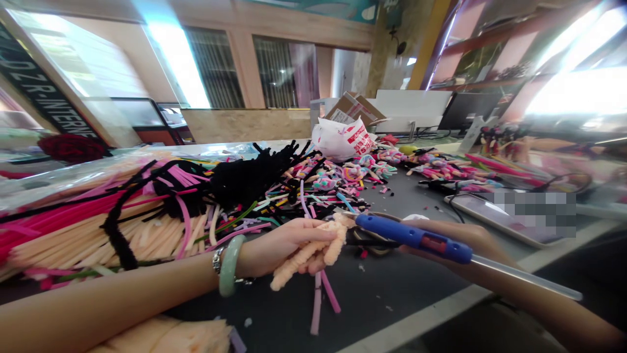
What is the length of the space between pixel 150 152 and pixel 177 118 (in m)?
3.268

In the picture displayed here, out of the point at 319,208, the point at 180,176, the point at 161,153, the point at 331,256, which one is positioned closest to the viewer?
the point at 331,256

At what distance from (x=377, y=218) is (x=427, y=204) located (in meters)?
0.268

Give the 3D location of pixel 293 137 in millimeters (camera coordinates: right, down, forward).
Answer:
(-361, -844, 2425)

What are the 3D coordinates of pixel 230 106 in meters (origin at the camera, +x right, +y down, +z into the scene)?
(-1.176, -1.285, 2.096)

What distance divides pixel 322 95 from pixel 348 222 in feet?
14.055

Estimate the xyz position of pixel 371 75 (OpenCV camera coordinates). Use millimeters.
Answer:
(761, -1866, 2110)

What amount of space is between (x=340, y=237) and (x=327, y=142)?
404mm

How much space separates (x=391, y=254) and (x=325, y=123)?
1.637 ft

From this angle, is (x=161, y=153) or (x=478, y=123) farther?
(x=478, y=123)

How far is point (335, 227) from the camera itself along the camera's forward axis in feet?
0.670

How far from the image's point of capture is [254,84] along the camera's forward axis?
184.9 centimetres

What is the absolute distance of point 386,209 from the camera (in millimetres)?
343

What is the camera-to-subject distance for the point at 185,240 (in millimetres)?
238

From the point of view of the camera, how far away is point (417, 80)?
1728 millimetres

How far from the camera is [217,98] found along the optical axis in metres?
1.941

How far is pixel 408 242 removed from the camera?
0.150m

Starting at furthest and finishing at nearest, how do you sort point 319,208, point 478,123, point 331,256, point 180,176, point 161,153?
point 478,123 > point 161,153 > point 180,176 > point 319,208 > point 331,256

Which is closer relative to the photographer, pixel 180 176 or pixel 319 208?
pixel 319 208

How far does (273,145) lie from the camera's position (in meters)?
0.846

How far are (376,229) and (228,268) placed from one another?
15.9 centimetres

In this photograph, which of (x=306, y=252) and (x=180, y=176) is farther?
(x=180, y=176)

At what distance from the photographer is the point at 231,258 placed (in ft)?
0.506
